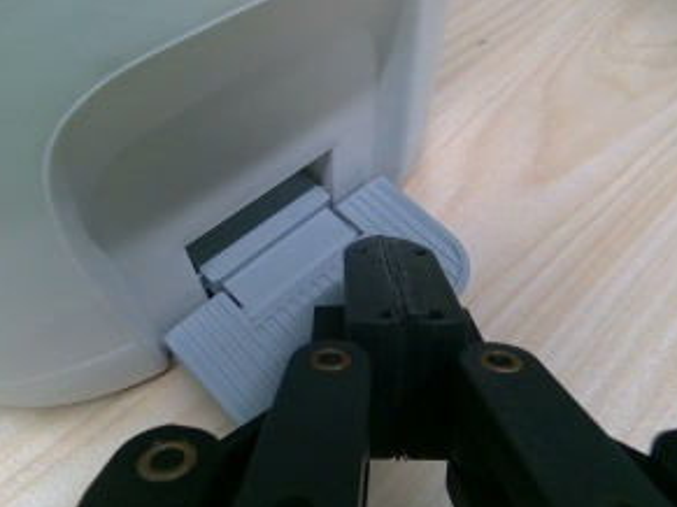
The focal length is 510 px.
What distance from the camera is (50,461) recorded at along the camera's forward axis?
0.108 meters

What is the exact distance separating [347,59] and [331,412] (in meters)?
0.063

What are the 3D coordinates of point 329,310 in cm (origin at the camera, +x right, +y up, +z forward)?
(-0.2, -1.0, 9.2)

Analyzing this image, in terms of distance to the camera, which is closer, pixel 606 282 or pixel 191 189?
pixel 191 189

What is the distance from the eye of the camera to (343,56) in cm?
9.0

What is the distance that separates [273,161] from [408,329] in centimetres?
4.3

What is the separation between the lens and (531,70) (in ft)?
0.610

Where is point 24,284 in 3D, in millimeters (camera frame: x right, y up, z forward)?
(-47, -5, 75)

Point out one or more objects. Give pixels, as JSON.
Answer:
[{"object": "flat grey ribbed pedal", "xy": [315, 298]}]

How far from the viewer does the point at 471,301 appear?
0.418ft

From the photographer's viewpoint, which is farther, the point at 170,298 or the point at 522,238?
the point at 522,238

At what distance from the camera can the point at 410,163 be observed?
0.478 feet

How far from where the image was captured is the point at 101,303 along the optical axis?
0.085 m

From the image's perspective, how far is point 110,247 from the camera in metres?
0.081

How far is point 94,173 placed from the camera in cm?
6.8

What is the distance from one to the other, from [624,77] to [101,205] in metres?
0.185

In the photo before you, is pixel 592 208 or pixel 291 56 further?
pixel 592 208

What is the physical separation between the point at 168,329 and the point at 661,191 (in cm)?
14.3
